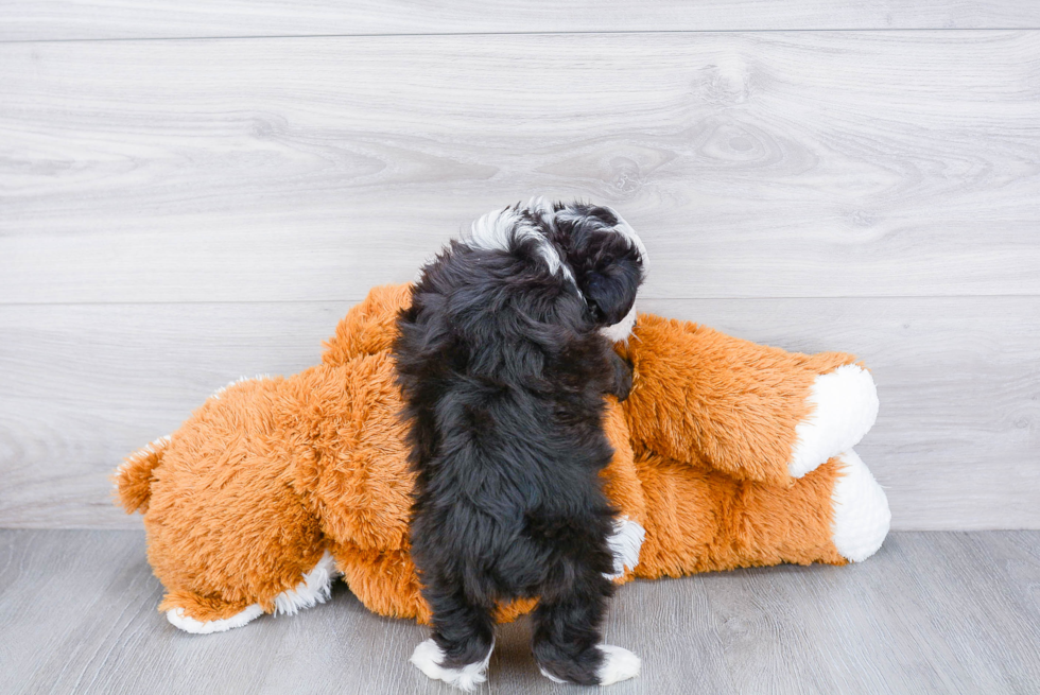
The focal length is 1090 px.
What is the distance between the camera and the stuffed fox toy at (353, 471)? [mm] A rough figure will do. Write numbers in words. Eight hundred fourteen millimetres
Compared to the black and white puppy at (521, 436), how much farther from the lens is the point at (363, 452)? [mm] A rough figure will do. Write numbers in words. One hundred thirteen millimetres
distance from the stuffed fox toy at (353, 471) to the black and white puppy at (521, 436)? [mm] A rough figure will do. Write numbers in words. One hundred seventy millimetres
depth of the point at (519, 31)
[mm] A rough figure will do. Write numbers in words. Eight hundred sixty-one millimetres
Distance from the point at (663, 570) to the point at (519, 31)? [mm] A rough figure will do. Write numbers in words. Four hundred forty-six millimetres
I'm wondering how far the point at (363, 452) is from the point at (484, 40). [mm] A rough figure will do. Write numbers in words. Three hundred thirty-eight millimetres
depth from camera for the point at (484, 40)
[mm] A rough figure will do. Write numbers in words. Eight hundred sixty-five millimetres
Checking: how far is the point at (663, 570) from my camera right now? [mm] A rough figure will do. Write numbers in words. Eight hundred eighty millimetres
